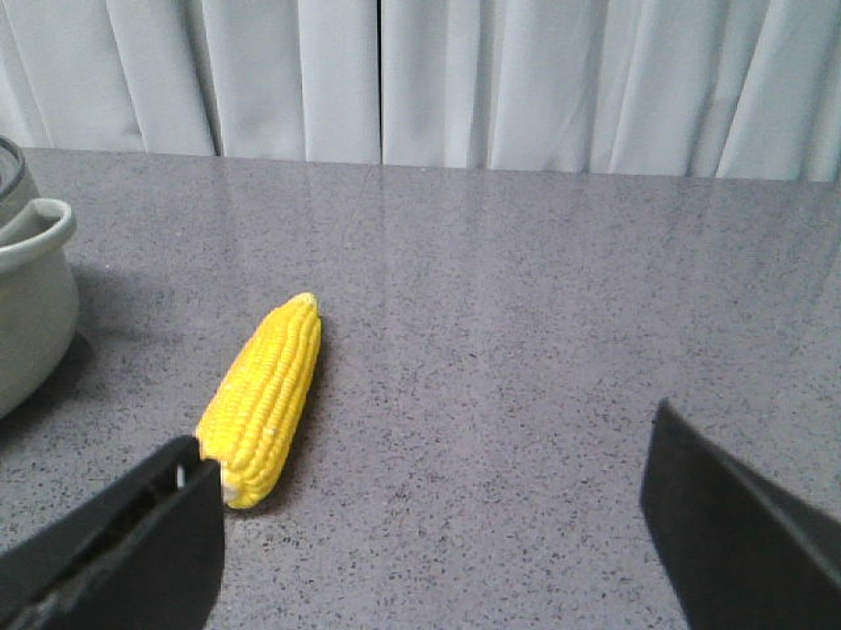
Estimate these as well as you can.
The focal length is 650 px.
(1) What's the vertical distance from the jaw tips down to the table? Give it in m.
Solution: 0.196 m.
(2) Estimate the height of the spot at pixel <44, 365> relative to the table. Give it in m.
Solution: 0.030 m.
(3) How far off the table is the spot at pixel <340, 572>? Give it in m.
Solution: 0.000 m.
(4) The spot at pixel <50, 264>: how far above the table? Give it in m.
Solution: 0.082 m.
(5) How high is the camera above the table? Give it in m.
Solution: 0.287 m.
